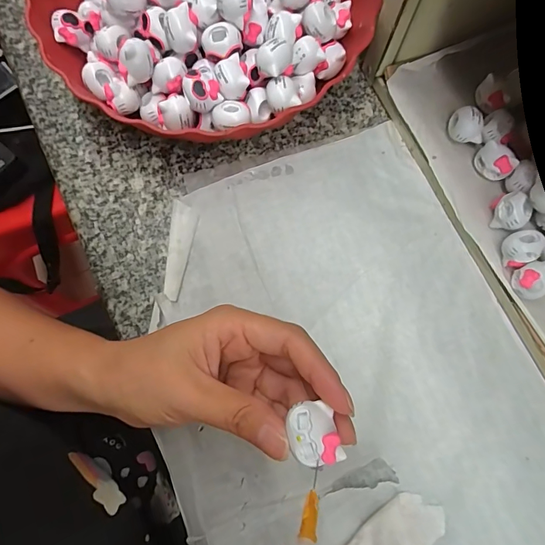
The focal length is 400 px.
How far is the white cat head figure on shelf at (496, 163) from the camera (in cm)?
26.6
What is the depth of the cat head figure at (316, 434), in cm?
16.1
